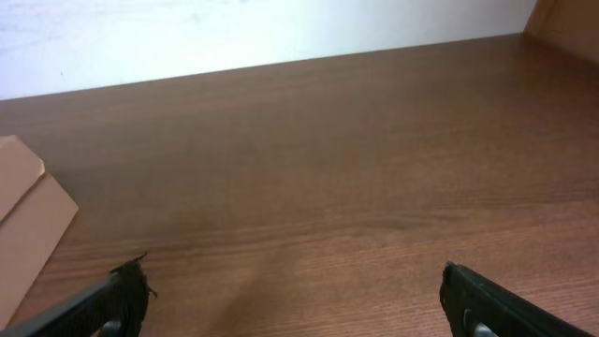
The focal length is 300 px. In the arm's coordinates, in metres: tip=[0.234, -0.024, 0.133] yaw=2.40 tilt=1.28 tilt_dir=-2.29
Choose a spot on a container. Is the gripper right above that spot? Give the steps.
Container: pixel (22, 229)
Going straight down, the gripper lands: below the image
Gap right in the image: about -0.246 m
Gap up in the image: about 0.109 m
Image right, in the arm's axes = (cos(yaw), sin(yaw)) = (cos(2.40), sin(2.40)) = (-0.737, 0.675)
Image up, in the arm's axes = (-sin(yaw), cos(yaw)) = (-0.675, -0.737)
Move = gap right * image right + gap up * image up = -0.246 * (-0.737, 0.675) + 0.109 * (-0.675, -0.737) = (0.108, -0.246) m
New position = tip + move = (0.234, -0.024) + (0.108, -0.246) = (0.342, -0.270) m
Length of the move = sqrt(0.108^2 + (-0.246)^2) = 0.269 m
Lined up (within 0.02 m)? 0.269 >= 0.02, so no
